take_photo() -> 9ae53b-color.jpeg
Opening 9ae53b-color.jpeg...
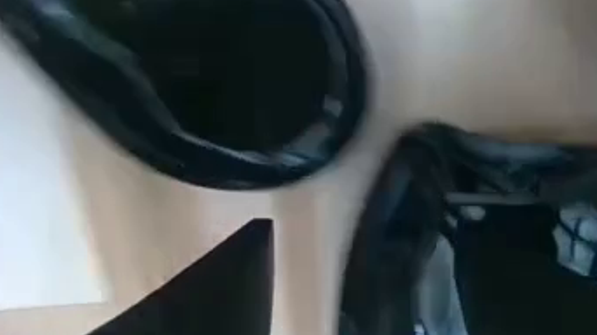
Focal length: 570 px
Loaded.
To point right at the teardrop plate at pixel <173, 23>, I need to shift 3 centimeters to the left and 4 centimeters up.
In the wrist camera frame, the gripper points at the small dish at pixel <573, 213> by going up.
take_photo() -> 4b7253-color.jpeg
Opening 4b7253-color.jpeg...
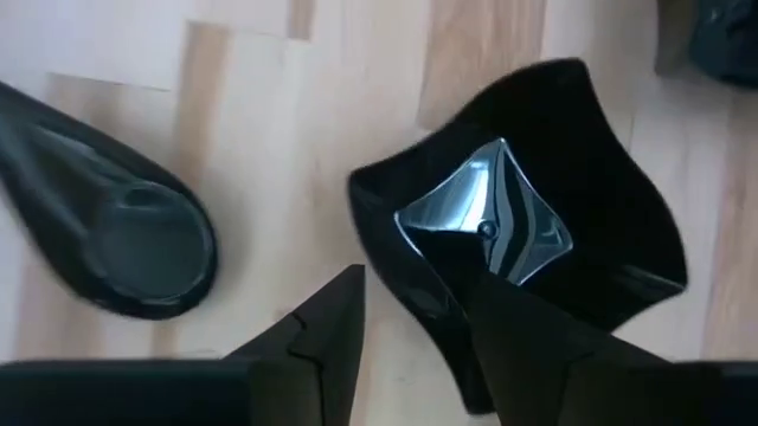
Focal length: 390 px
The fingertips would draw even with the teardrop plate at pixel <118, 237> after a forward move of 2 centimeters.
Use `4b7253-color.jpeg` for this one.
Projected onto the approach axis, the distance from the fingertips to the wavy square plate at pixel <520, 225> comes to 2 centimeters.
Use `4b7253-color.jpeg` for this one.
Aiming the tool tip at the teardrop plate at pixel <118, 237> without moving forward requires 10 centimeters to the left and 1 centimeter up.
